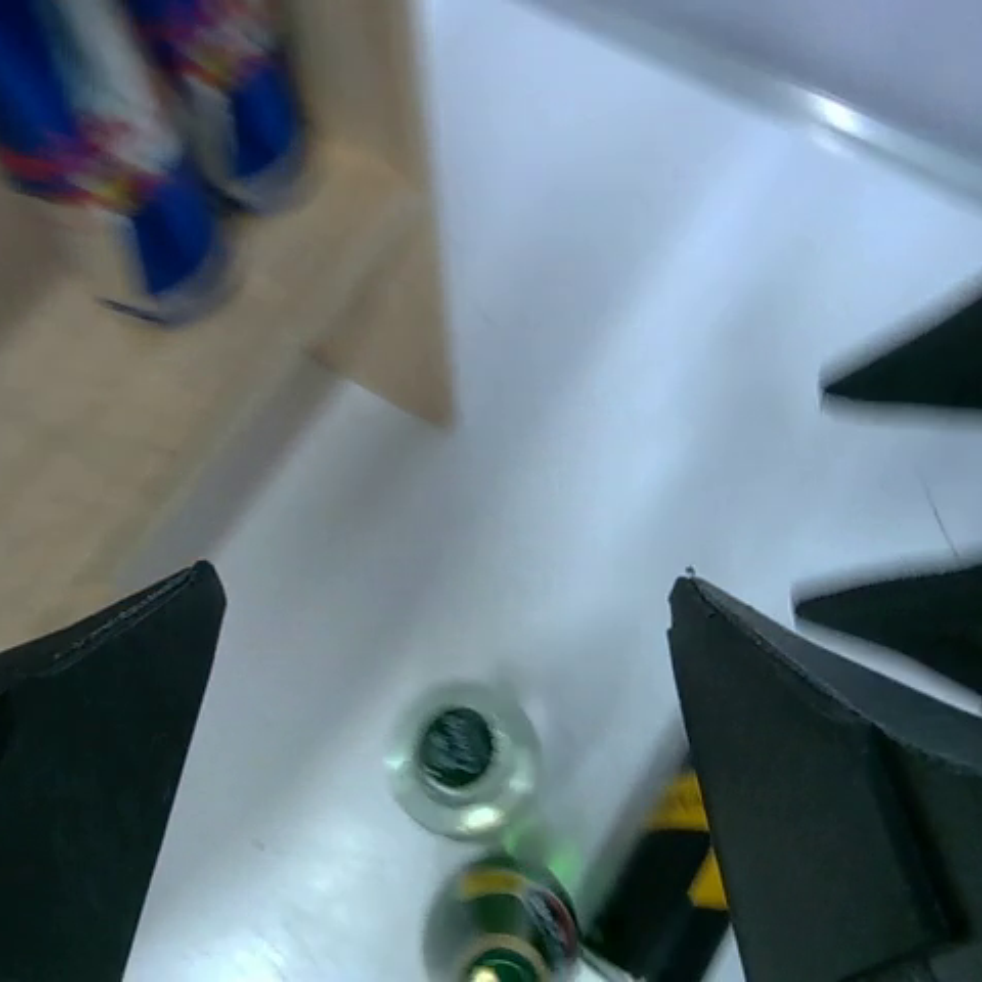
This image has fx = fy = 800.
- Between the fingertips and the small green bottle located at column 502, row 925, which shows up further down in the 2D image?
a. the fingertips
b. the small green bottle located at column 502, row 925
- b
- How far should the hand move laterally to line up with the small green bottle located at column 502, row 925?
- 1.6 cm to the right
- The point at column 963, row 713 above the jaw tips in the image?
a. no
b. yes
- a
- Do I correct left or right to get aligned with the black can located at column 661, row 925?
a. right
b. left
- a
